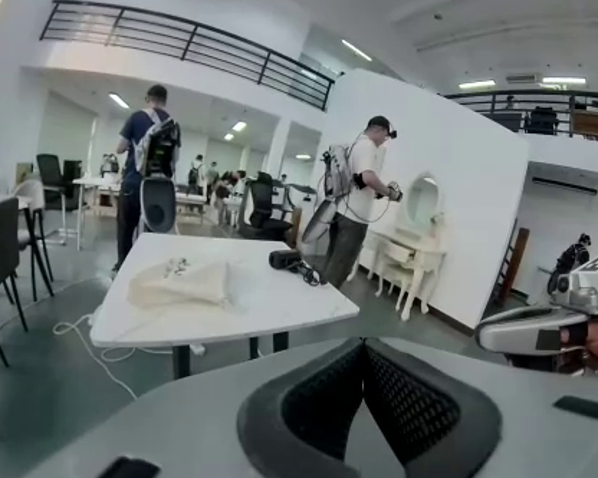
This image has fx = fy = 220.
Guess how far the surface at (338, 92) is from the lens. The camera is 161 inches from the surface at (338, 92).
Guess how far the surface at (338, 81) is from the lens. The camera is 162 inches from the surface at (338, 81).
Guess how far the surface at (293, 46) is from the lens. The camera is 157 inches from the surface at (293, 46).
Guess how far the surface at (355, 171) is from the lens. The camera is 62 inches from the surface at (355, 171).
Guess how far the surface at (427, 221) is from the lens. The camera is 87 inches from the surface at (427, 221).
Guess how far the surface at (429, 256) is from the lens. The camera is 75 inches from the surface at (429, 256).
